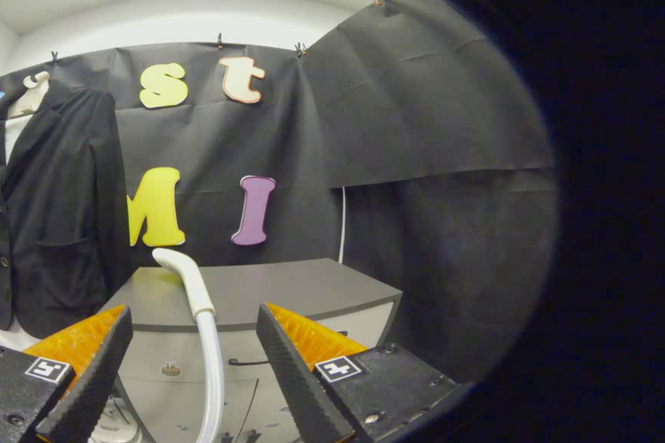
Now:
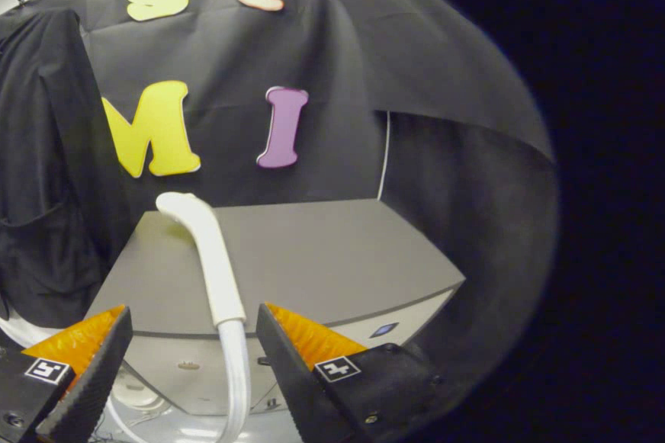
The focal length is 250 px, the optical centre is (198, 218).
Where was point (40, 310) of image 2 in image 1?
[43, 322]
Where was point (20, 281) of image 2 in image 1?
[33, 295]
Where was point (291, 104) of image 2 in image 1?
[261, 190]
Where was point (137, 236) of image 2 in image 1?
[133, 280]
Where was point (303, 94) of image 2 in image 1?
[271, 181]
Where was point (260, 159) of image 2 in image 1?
[234, 238]
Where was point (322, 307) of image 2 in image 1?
hidden
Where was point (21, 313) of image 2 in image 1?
[24, 325]
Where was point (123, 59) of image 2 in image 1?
[133, 142]
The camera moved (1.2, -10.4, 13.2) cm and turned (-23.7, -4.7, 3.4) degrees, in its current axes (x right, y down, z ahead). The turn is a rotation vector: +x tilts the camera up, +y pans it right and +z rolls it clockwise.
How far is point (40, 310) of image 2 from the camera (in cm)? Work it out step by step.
Same point in image 1: (43, 322)
Lens distortion: too large to triangulate
Depth by eye ~ 33.9 cm
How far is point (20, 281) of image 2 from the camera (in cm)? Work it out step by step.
Same point in image 1: (33, 295)
Lens distortion: too large to triangulate
Depth by eye ~ 32.0 cm
